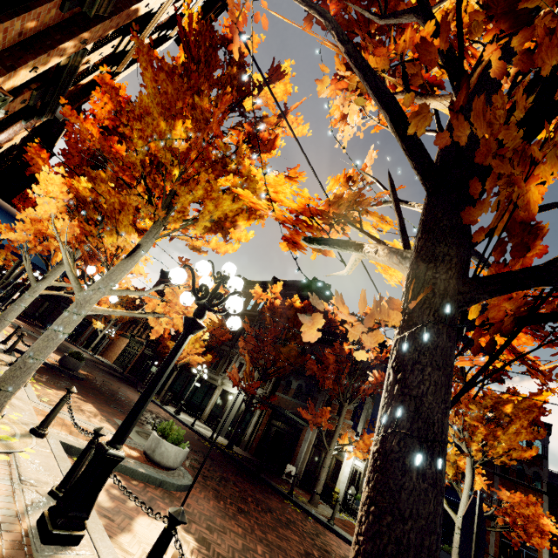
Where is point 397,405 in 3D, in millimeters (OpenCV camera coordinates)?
(411, 441, 970)

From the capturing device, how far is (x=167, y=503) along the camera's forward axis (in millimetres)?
5422

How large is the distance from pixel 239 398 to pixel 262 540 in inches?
199

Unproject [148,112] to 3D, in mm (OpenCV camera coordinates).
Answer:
(-2701, -3442, 5781)

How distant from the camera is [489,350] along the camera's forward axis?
53.1 inches

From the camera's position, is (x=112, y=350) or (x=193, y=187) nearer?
(x=193, y=187)

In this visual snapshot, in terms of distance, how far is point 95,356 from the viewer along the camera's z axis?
34.3m

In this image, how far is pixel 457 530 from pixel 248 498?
715 cm

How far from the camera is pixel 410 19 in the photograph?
6.21 ft

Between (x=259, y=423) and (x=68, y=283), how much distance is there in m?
15.6

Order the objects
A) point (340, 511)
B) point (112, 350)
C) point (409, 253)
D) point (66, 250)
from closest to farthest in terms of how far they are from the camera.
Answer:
point (409, 253) → point (66, 250) → point (340, 511) → point (112, 350)

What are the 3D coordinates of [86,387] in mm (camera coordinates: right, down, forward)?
(-8672, 4897, 12586)

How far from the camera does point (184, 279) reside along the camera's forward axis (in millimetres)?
3846

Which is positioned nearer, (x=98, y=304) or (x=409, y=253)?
(x=409, y=253)

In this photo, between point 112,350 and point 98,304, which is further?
point 112,350

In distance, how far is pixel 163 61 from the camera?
5.07 m

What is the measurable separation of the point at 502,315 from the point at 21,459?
5856 mm

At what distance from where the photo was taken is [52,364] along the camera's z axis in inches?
496

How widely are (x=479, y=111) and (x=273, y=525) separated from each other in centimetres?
975

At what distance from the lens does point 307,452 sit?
17.1 m

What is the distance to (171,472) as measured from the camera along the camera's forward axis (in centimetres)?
673

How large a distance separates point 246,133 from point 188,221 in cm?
317

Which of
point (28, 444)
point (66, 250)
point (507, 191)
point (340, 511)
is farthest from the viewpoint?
point (340, 511)
